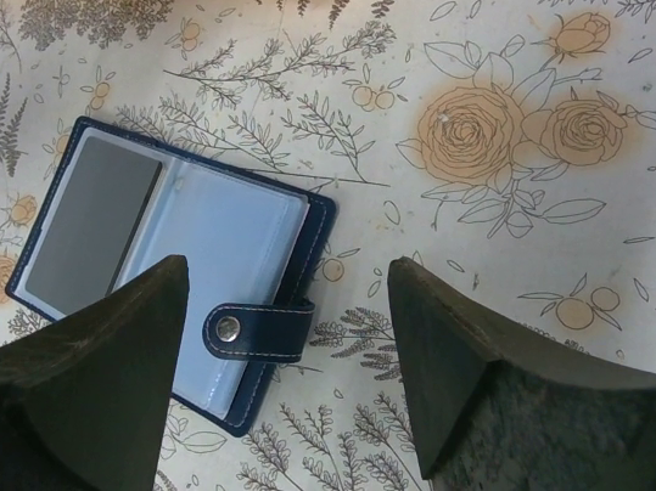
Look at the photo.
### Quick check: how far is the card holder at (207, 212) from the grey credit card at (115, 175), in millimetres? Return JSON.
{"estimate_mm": 58}

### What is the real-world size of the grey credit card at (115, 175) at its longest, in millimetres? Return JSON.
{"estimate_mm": 85}

